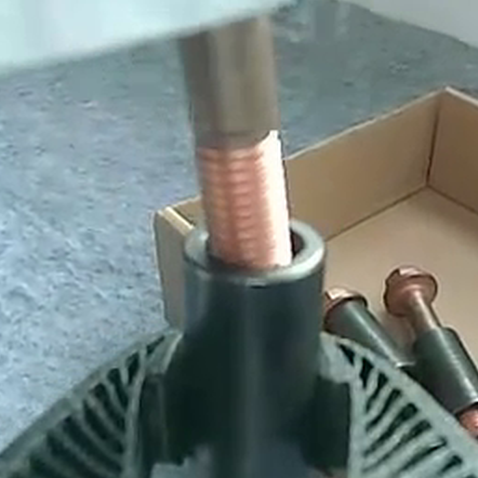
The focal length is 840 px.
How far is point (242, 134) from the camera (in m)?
0.094
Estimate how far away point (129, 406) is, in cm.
10.3
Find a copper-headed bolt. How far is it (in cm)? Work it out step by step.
Position in the image: (449, 374)
Opposite edges: (417, 367), (462, 345)
Size in the image = √((462 − 417)² + (367 − 345)²) = 50 px
Actual size ≈ 1.7 cm
Distance = focal length × actual size / size in the image = 840 × 1.7 / 50 = 28.6 cm
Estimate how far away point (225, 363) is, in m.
0.104
